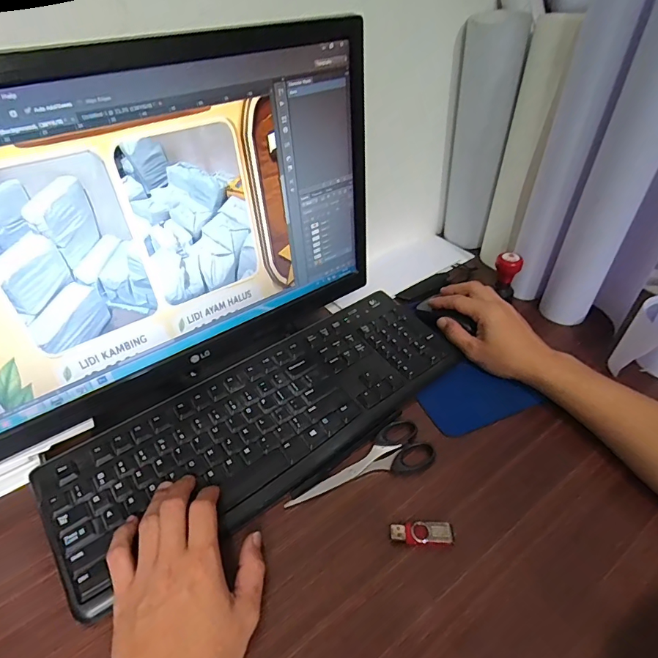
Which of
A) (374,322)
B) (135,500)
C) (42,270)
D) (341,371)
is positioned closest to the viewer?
(42,270)

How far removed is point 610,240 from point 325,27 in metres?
0.396

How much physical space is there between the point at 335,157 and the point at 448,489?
338 millimetres

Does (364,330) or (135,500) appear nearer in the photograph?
(135,500)

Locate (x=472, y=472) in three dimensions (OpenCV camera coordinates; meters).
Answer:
(0.142, 0.142, 0.418)

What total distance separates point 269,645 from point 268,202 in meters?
0.356

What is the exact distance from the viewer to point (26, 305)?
0.314m

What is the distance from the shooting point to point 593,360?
551mm

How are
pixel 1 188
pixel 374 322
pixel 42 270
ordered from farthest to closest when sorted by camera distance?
pixel 374 322
pixel 42 270
pixel 1 188

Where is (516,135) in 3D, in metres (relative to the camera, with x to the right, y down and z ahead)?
(0.250, -0.257, 0.564)

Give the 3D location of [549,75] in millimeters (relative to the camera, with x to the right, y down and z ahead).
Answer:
(254, -292, 486)

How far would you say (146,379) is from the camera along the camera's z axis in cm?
48.0

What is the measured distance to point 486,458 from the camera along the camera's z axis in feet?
1.395

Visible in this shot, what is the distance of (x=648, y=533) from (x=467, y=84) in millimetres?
556

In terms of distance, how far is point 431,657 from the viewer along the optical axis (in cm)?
31.2

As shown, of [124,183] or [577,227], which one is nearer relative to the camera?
[124,183]

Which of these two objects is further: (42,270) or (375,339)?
(375,339)

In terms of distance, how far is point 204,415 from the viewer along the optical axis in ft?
1.438

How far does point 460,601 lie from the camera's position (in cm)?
34.5

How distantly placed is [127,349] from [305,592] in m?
0.251

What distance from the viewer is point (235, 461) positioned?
0.407m

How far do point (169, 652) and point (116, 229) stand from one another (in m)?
0.295

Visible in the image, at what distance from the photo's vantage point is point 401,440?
440mm
